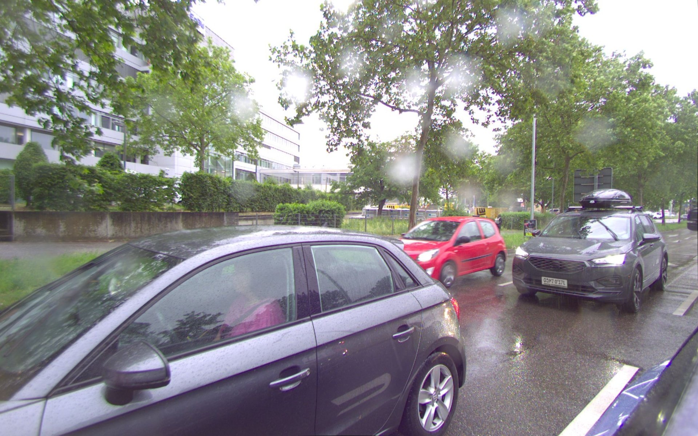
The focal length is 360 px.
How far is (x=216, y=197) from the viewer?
1868 cm

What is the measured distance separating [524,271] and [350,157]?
9.80 m

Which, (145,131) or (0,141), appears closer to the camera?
(145,131)

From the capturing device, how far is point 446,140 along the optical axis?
54.2 feet

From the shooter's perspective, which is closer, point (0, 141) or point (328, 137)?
point (328, 137)

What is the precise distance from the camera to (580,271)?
567cm

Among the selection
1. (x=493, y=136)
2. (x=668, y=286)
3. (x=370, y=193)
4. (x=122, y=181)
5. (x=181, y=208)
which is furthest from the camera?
(x=370, y=193)

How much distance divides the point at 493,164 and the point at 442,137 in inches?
490

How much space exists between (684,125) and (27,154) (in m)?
49.8

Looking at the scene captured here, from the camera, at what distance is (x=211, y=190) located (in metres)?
18.3

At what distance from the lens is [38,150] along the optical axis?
1454cm

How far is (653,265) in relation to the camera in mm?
6633

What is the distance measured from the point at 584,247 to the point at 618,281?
65 cm

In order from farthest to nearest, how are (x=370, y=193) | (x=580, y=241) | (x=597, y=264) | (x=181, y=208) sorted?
(x=370, y=193), (x=181, y=208), (x=580, y=241), (x=597, y=264)

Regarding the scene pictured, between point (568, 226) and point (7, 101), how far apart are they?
11.3 meters

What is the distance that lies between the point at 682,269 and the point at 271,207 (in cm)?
2138

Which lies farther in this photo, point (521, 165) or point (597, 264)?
point (521, 165)

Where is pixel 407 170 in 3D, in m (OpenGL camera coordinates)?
(3.31, 2.17, -18.81)

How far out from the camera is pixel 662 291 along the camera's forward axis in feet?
23.6

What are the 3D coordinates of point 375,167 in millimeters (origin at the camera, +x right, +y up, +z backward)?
(3035, 4392, -35252)

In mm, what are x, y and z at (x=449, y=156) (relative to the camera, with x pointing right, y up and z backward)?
(4469, 2336, -15379)

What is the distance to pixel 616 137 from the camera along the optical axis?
863 inches

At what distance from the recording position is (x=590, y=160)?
1035 inches
